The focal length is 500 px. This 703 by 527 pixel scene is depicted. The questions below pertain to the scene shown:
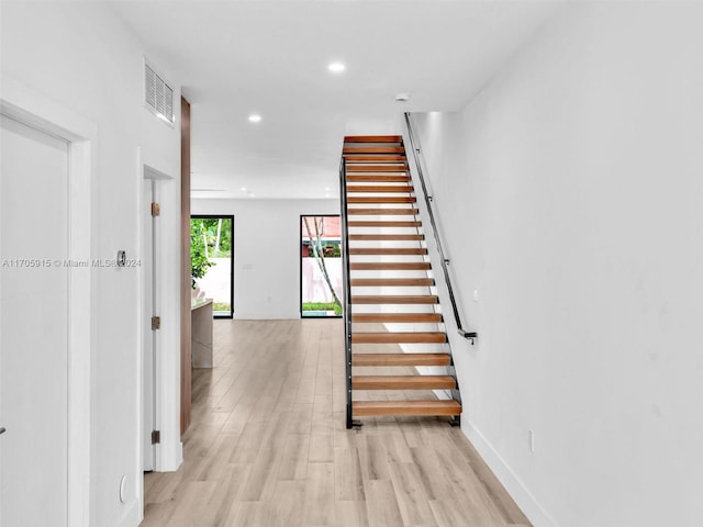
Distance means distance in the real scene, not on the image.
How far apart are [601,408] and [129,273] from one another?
2273 millimetres

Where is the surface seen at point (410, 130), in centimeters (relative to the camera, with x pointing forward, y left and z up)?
(655, -77, 174)

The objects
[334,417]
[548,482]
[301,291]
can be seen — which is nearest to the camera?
[548,482]

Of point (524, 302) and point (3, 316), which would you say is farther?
point (524, 302)

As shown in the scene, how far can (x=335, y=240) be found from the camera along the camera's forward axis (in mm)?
11258

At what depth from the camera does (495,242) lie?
3283mm

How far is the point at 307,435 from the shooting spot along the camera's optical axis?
12.9ft

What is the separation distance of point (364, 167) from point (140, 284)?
195 inches

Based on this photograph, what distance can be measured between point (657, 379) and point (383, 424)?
2.84 m

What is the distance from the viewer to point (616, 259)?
192 cm

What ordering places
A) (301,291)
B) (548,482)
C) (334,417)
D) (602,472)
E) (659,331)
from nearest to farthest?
(659,331) < (602,472) < (548,482) < (334,417) < (301,291)

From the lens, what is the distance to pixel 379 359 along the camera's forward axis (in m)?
4.43

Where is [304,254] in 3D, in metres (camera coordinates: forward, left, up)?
(11.23, 1.04, 0.21)

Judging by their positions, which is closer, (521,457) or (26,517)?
(26,517)

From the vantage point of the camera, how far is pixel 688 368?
1.55 meters

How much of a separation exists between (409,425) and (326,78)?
2811 mm

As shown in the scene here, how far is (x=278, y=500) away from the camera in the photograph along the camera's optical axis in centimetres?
288

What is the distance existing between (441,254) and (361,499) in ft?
8.00

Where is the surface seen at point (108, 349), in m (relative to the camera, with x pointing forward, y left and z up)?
(2.32, 1.12, -0.40)

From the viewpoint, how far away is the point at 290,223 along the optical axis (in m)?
11.1

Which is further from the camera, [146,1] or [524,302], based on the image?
[524,302]

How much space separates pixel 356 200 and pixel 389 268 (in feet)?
4.38

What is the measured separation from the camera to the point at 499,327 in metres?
3.24
